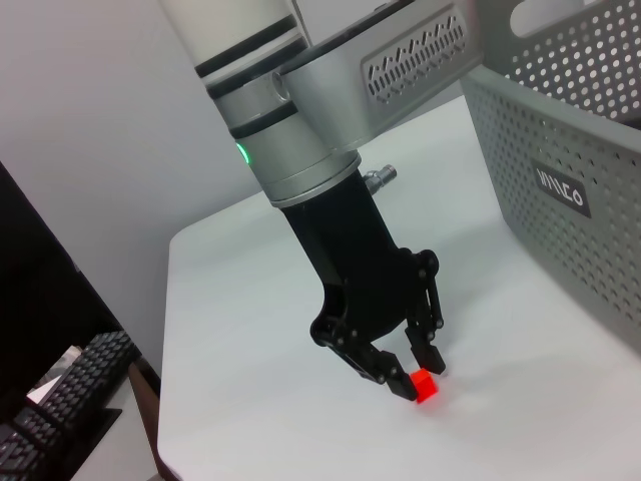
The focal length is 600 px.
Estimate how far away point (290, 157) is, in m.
0.297
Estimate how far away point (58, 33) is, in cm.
69.3
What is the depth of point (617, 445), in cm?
32.3
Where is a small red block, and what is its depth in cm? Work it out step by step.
Pixel: (426, 385)
Edges: (415, 371), (429, 398)
Size in pixels = sqrt((429 - 415)^2 + (398 - 371)^2) = 30 px
True size: about 2.1 cm
Distance from the camera = focal length * true size / size in pixels = 600 * 2.1 / 30 = 42.0 cm
